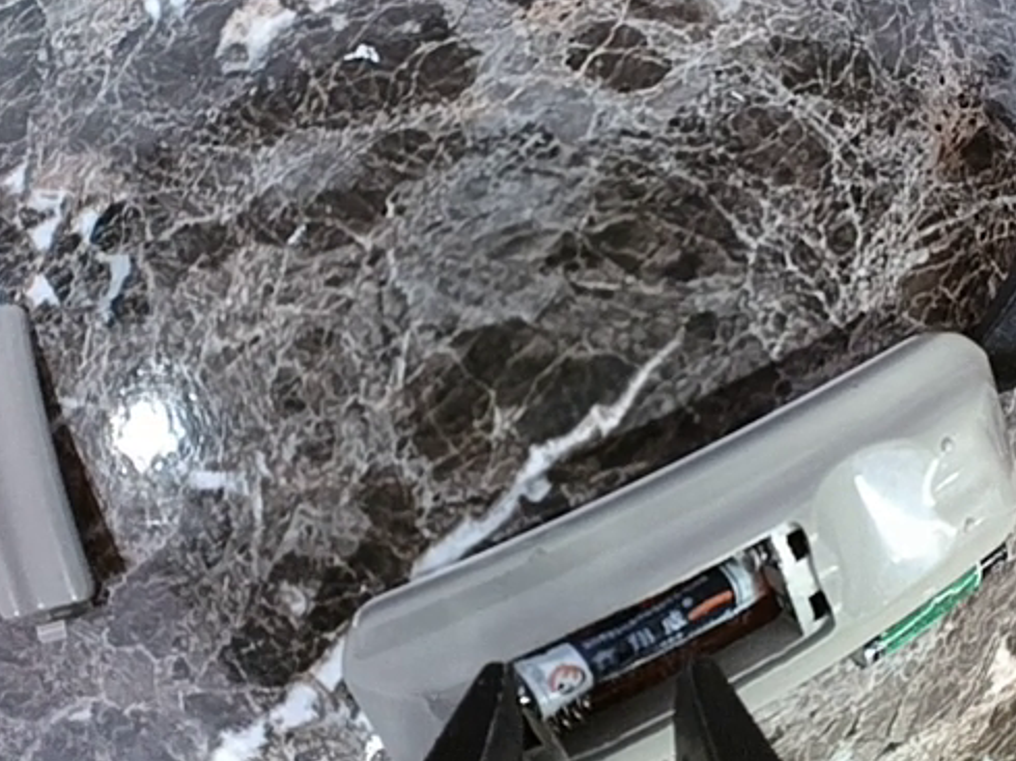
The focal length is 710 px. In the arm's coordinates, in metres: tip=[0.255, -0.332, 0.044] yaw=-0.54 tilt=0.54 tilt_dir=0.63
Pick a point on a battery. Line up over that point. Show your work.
Battery: at (645, 631)
Going straight down, the gripper lands at: (588, 668)
Offset right in the picture ≈ 0.009 m
Offset up in the picture ≈ 0.006 m
Picture right, in the arm's axes = (cos(yaw), sin(yaw)) = (cos(-0.54), sin(-0.54)) = (0.858, -0.514)
Picture up, in the arm's axes = (-sin(yaw), cos(yaw)) = (0.514, 0.858)
Move = offset right × picture right + offset up × picture up = 0.009 × (0.858, -0.514) + 0.006 × (0.514, 0.858) = (0.011, 0.001) m
Target = tip + move = (0.255, -0.332) + (0.011, 0.001) = (0.266, -0.331) m
Distance to move = √(0.011² + 0.001²) = 0.011 m
Lined up before the move (within 0.02 m)? 0.011 < 0.02, so yes
